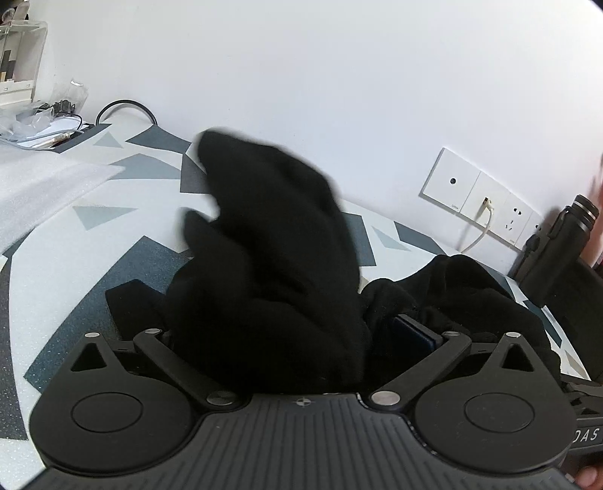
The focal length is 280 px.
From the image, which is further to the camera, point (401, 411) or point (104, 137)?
point (104, 137)

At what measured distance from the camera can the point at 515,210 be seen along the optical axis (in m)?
0.391

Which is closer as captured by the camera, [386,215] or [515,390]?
[515,390]

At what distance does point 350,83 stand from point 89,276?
374mm

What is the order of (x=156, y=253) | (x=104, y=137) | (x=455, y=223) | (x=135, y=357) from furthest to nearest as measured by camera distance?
1. (x=455, y=223)
2. (x=104, y=137)
3. (x=156, y=253)
4. (x=135, y=357)

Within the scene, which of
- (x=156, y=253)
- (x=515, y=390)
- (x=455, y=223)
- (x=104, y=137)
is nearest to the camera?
(x=515, y=390)

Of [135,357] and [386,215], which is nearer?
[135,357]

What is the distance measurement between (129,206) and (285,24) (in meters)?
0.325

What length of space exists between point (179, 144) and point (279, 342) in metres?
0.380

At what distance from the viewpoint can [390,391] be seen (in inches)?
2.48

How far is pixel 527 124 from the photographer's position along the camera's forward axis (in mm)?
326

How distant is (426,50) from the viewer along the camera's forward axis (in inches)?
11.91

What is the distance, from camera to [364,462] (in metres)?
0.040

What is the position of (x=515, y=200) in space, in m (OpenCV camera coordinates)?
(0.373, -0.084, 0.383)

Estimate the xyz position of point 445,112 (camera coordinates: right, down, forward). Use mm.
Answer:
(212, -201, 341)

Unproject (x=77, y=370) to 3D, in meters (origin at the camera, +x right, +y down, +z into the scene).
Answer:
(-0.070, 0.038, 0.060)

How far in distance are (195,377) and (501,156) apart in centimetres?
49.6

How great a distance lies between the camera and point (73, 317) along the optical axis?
0.105 m

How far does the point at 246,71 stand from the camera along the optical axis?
13.27 inches

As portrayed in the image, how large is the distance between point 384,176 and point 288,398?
385 mm

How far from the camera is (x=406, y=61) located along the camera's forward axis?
0.314 meters

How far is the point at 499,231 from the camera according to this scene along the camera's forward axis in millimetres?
412

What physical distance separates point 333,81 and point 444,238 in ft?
1.002
